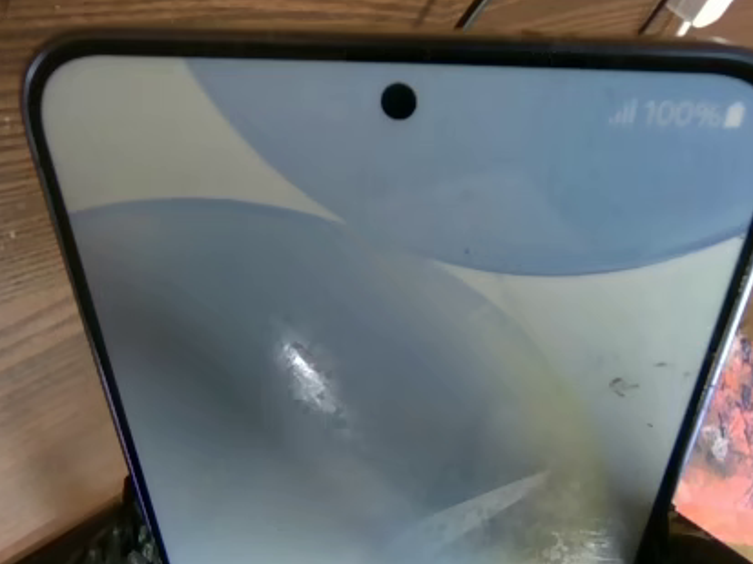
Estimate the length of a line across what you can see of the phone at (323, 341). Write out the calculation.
True size ≈ 7.5 cm
Opposite edges: (89, 338), (724, 348)
Size in the image = √((724 − 89)² + (348 − 338)²) = 635 px
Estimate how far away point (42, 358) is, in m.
0.214
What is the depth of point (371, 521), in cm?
8.5
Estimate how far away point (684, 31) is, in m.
0.430
